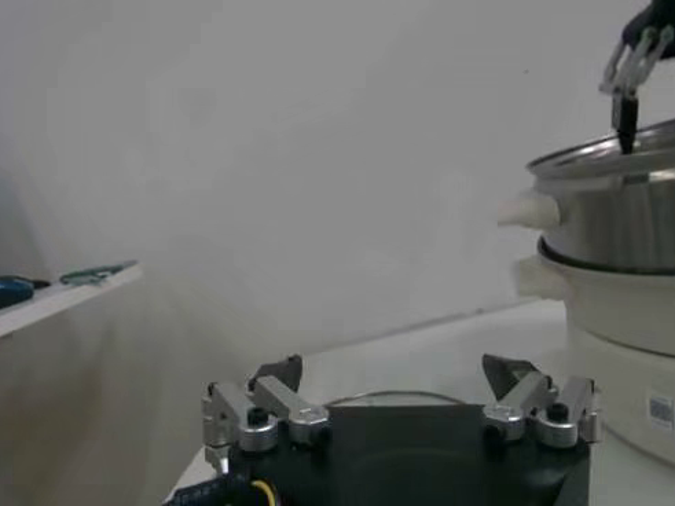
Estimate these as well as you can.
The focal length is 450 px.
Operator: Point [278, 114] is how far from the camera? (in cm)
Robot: The camera is 67 cm from point [278, 114].
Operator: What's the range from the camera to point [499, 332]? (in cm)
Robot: It's about 60 cm away.
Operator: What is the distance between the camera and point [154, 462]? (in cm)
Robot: Point [154, 462] sits about 83 cm away.
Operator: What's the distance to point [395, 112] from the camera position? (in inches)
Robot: Point [395, 112] sits about 25 in away.
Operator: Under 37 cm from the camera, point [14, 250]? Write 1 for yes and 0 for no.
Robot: 0
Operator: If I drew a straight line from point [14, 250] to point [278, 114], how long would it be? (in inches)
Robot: 20 in or so.
